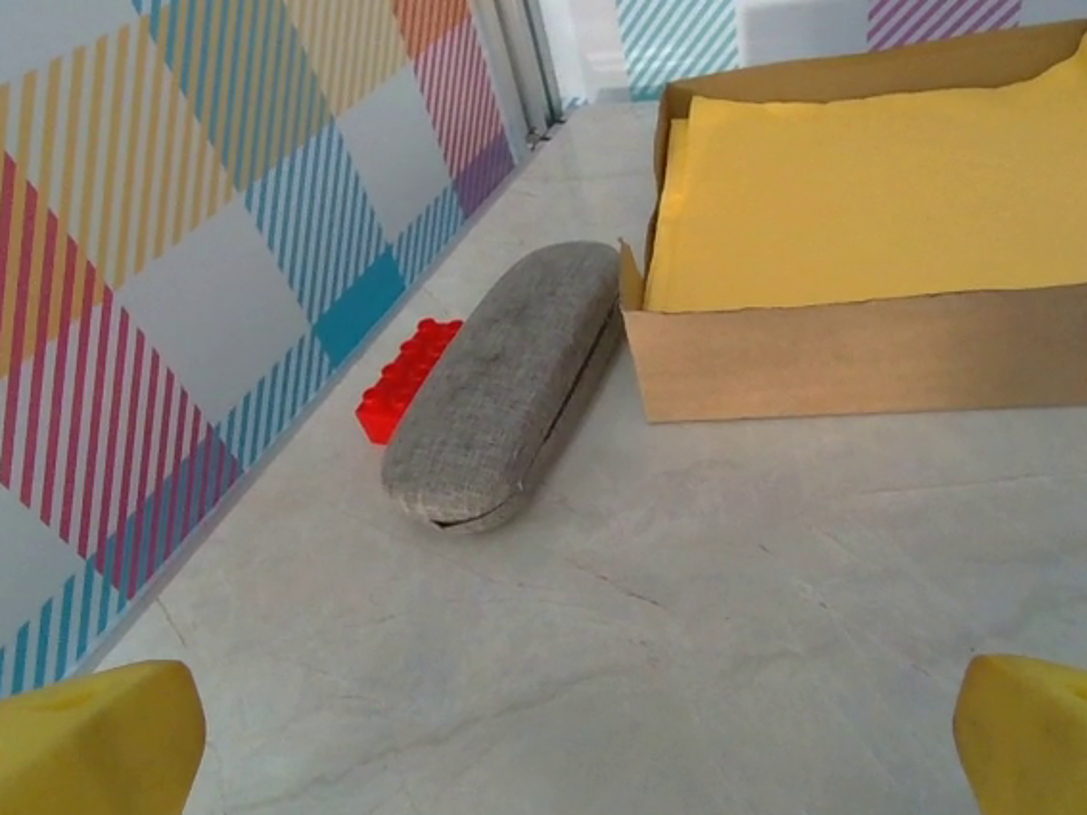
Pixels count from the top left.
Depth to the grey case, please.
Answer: About 27.6 centimeters from the camera.
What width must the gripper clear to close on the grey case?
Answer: Close to 6.1 centimeters.
